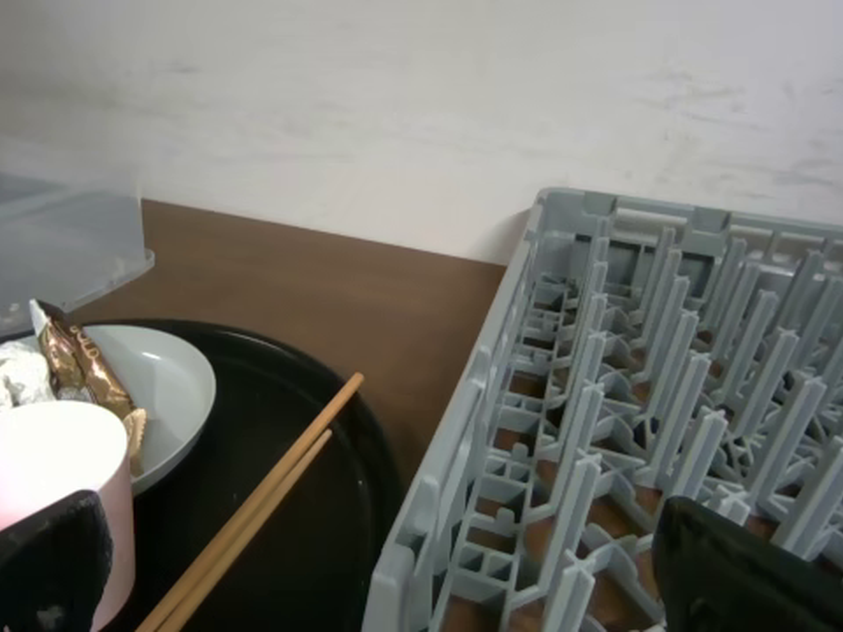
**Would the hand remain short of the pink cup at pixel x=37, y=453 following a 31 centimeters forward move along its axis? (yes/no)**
No

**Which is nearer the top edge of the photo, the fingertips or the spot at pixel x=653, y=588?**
The fingertips

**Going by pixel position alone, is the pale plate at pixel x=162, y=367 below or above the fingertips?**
Above

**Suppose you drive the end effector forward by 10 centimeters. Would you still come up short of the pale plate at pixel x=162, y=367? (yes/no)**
Yes

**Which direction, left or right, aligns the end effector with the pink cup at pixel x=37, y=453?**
left

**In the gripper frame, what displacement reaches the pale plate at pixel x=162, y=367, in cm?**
left 15.8, then down 13.5, then forward 28.5

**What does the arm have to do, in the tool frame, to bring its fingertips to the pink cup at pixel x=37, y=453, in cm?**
left 15.3, then down 9.0, then forward 13.1

